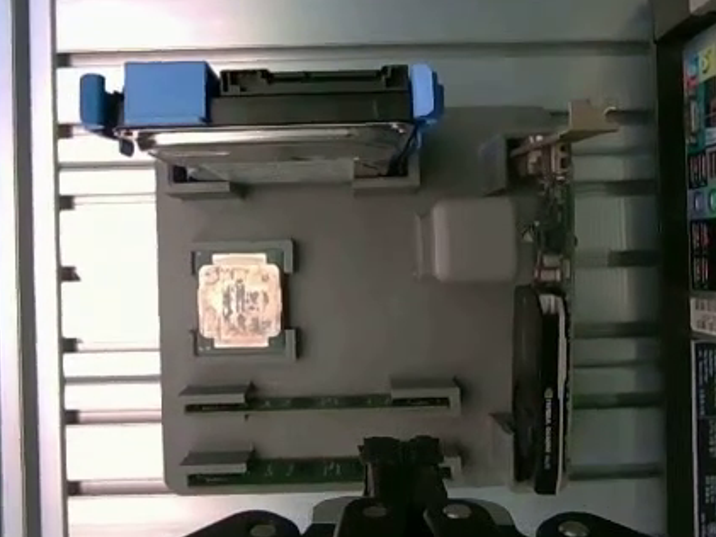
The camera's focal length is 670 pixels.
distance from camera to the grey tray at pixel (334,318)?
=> 36.4 cm or so.
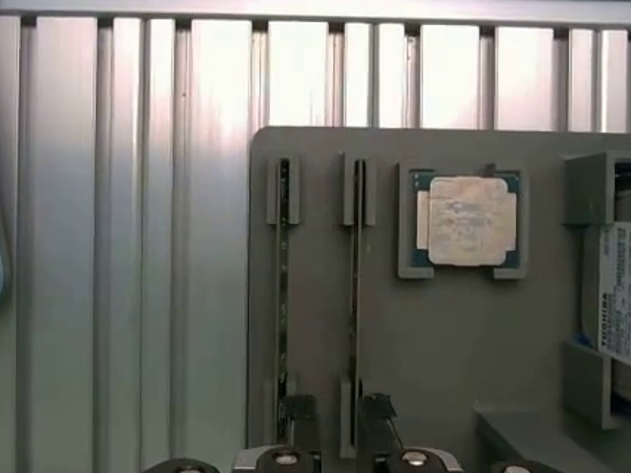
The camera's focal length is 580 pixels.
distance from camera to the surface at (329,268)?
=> 29.4 cm or so.
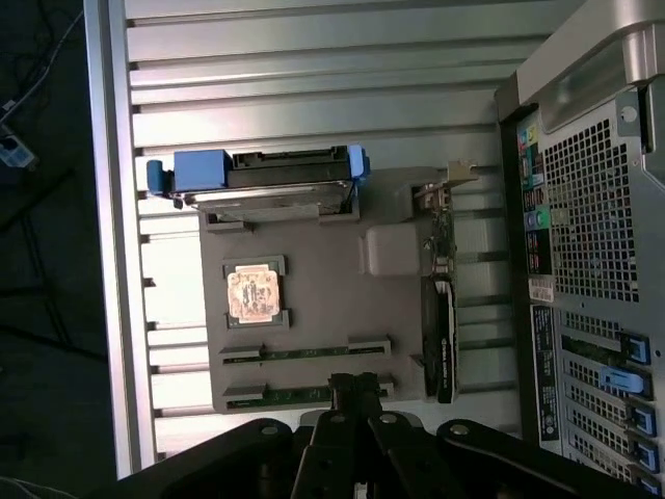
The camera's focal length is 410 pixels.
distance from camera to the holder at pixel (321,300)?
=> 36.3 cm or so.
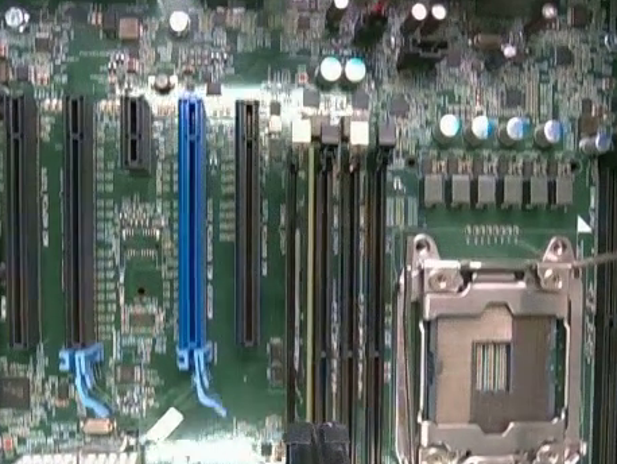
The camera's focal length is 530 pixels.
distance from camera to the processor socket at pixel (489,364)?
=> 20.8 cm or so.
